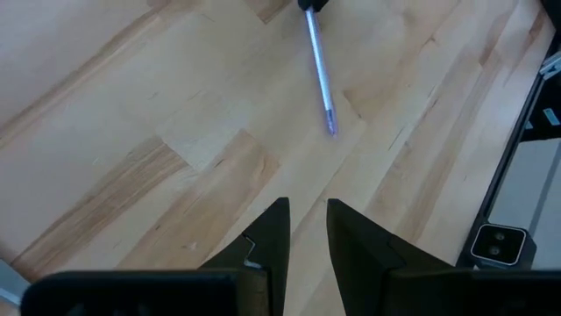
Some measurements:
Input: closer to camera: the surface at 408,85 or the surface at 24,91?
Output: the surface at 24,91
Input: quick q: the surface at 252,129 under 97 mm from the cam? Reply YES or NO.
Output: NO
Input: I'm trying to figure out if the surface at 505,197 or the surface at 101,39 is closer to the camera. Which?
Output: the surface at 101,39
Input: What's the as-the-crow-flies distance from the surface at 505,197 to the surface at 137,148?
Output: roughly 430 mm
Input: Answer this for the image: the surface at 401,129 closer to the camera than the surface at 137,148? Reply YES or NO.
Output: NO
Input: How far apart are the surface at 24,91 and the surface at 252,129 in real space, point to point?
Output: roughly 141 mm
